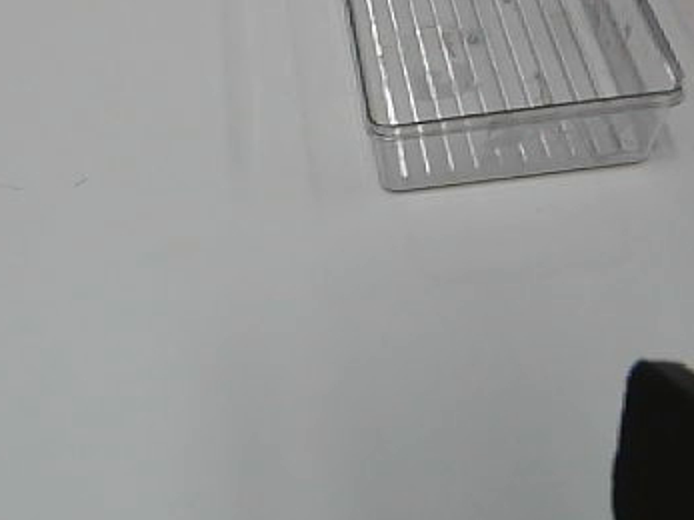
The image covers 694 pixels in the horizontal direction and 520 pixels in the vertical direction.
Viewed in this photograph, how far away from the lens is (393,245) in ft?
1.432

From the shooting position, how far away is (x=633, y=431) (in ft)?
0.402

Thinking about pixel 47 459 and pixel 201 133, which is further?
pixel 201 133

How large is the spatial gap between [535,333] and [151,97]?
0.224 meters

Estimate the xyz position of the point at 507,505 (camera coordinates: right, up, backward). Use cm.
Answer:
(5.6, -8.6, -36.8)

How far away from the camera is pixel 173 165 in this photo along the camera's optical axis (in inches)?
18.40

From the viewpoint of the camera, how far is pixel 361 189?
1.495ft

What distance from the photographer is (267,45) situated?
0.513 m

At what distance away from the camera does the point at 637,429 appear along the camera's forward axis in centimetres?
12.1

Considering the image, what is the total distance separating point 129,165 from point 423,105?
0.147 metres

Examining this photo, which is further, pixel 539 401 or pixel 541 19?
pixel 541 19

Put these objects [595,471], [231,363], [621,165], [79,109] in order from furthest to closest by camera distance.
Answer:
[79,109] > [621,165] > [231,363] > [595,471]

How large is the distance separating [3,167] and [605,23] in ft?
1.001

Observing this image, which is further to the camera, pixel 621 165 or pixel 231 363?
pixel 621 165

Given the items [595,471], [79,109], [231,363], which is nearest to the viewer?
[595,471]

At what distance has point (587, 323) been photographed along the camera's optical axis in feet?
1.348

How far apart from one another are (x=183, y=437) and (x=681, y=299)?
20.7 centimetres

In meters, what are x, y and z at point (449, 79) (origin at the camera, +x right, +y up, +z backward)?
(0.051, 0.091, -0.494)

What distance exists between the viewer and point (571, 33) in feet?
1.668

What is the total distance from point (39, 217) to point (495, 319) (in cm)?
21.2

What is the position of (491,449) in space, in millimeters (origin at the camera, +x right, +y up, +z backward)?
(53, -69, -380)

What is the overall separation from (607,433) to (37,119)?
30.5 cm

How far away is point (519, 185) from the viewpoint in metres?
0.454
